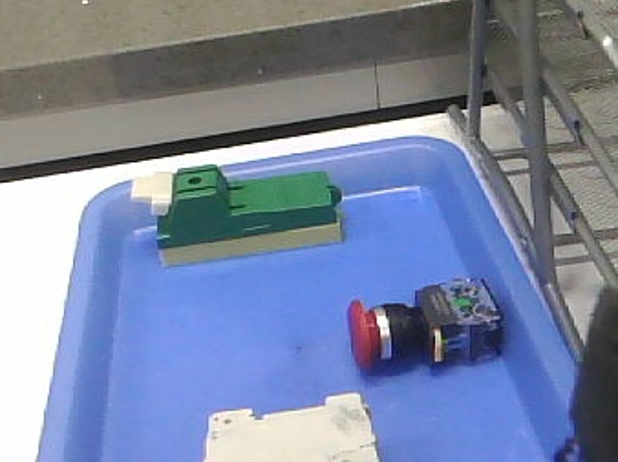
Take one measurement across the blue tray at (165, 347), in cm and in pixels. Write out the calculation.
Real size ≈ 25.8 cm
Opposite edges: (44, 427), (562, 340)
Size in the image = √((562 - 44)² + (427 - 340)²) = 525 px
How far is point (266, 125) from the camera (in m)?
0.707
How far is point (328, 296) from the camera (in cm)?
53.7
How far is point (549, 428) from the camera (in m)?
0.422
